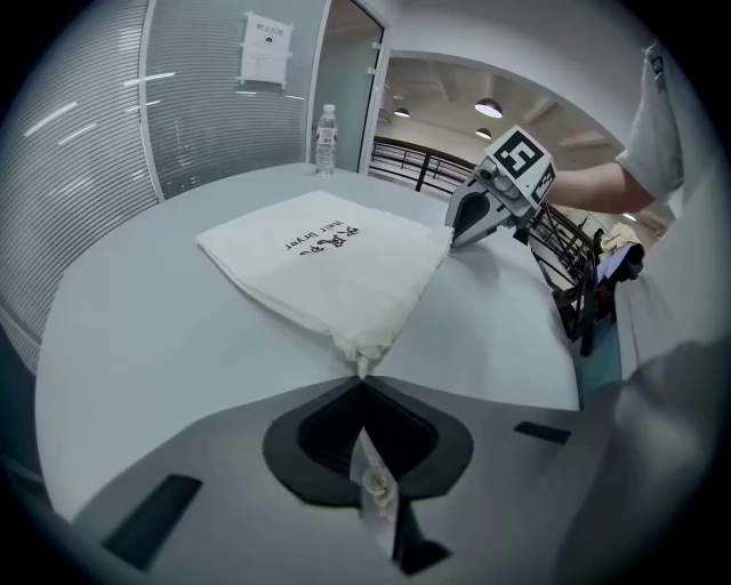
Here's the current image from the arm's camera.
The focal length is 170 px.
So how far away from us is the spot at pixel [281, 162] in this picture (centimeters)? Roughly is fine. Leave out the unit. 106
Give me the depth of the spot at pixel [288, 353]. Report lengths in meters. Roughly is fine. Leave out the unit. 0.12
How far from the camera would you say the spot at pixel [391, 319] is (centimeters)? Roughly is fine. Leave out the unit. 15
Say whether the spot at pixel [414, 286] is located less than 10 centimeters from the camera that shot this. no
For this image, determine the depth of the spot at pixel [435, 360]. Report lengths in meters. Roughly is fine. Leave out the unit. 0.14
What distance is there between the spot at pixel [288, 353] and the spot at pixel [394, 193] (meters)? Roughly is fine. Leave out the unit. 0.51
